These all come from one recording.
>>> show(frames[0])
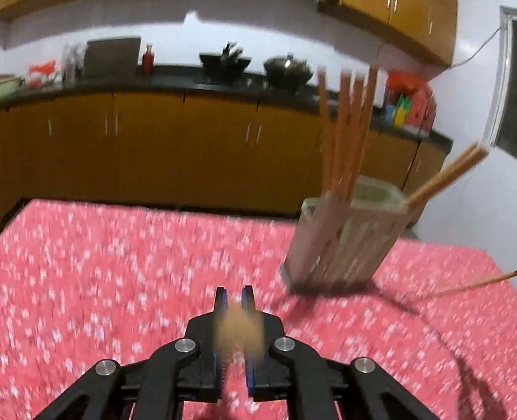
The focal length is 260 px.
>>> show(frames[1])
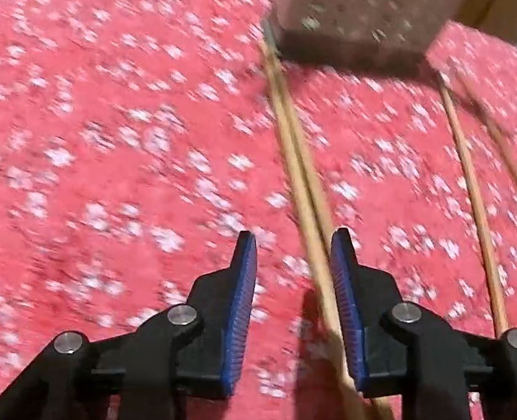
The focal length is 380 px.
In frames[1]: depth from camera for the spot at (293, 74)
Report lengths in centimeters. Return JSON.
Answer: {"answer_cm": 24.4}
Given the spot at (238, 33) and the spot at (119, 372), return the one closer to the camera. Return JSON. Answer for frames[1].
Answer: {"answer": "spot at (119, 372)"}
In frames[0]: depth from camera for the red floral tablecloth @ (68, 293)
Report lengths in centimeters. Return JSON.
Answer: {"answer_cm": 22.9}
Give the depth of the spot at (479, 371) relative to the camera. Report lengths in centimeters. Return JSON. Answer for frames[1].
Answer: {"answer_cm": 6.6}
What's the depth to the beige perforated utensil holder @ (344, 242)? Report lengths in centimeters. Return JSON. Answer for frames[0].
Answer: {"answer_cm": 28.2}
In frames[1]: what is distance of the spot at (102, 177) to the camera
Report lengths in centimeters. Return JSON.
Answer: {"answer_cm": 16.9}
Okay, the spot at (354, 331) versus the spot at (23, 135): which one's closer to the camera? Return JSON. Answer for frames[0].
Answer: {"answer": "spot at (354, 331)"}
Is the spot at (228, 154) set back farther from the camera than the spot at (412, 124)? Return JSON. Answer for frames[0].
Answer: {"answer": false}
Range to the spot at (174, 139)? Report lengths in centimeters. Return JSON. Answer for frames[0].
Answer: {"answer_cm": 128.4}
